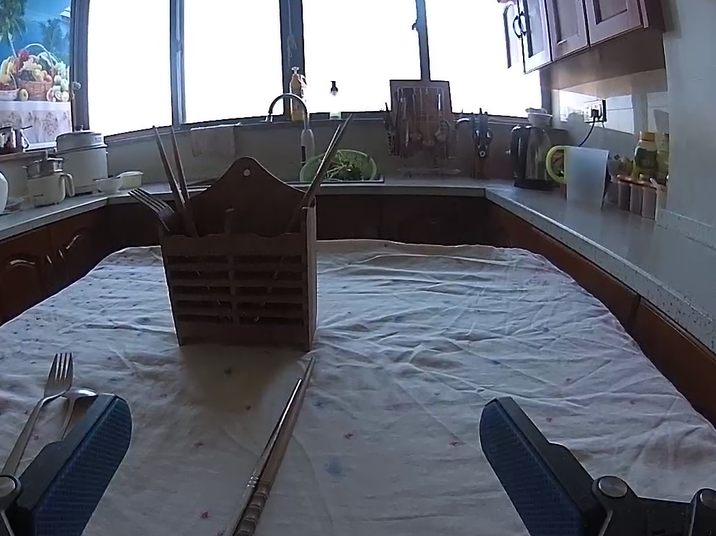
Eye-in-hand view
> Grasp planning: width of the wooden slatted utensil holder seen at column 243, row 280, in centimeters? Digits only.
15.2
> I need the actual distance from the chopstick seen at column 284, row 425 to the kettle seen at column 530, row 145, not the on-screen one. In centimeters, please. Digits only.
137.5
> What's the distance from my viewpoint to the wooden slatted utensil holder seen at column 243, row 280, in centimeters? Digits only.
39.8
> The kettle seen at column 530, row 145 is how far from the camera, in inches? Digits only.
49.4
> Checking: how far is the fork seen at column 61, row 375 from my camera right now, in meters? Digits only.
0.350
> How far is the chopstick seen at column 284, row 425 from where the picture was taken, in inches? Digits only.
11.6
